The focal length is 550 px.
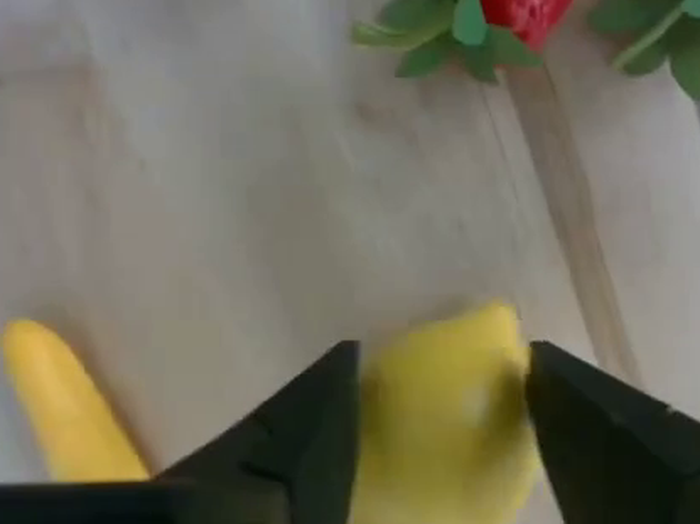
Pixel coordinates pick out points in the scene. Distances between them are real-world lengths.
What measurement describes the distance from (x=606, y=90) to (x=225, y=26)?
92 millimetres

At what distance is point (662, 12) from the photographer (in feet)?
0.347

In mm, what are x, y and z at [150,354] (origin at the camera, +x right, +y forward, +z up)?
(-49, 142, -23)

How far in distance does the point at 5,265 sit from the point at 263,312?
62mm

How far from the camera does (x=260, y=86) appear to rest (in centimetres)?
13.1

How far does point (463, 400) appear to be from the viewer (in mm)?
104

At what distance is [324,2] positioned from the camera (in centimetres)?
12.8

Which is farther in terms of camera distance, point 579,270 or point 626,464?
point 579,270

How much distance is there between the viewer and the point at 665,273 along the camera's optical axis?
13.5cm

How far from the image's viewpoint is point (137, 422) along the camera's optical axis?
0.144m

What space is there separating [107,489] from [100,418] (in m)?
0.111

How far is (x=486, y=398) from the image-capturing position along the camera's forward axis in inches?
4.11

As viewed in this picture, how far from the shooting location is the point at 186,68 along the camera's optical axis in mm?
131

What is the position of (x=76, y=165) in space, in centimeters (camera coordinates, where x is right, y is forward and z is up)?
(-6.3, 13.5, 2.2)

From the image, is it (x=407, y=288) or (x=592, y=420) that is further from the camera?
(x=407, y=288)

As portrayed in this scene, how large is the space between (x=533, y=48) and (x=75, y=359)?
0.412ft

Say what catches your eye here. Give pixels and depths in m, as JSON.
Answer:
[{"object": "lemon", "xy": [442, 428], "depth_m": 0.103}]
